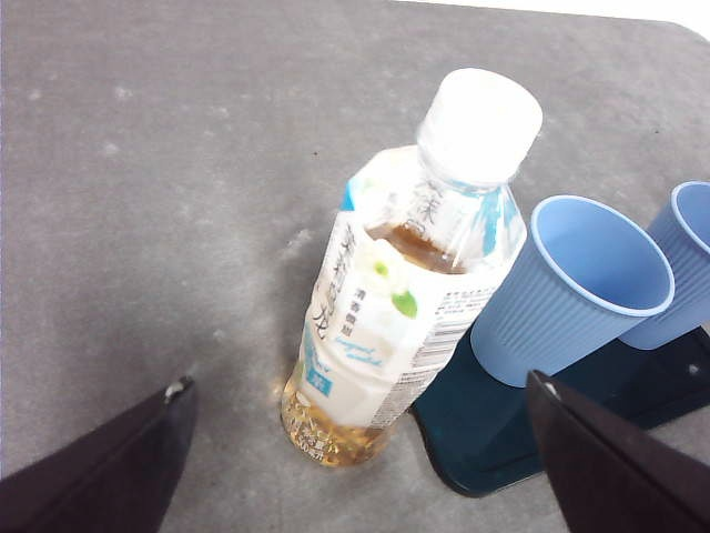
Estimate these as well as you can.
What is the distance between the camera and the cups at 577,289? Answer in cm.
roughly 24.7 centimetres
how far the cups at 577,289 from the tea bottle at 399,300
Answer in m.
roughly 0.126 metres
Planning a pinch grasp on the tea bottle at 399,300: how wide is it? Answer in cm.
roughly 5.7 centimetres
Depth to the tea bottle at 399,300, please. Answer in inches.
roughly 6.4 inches
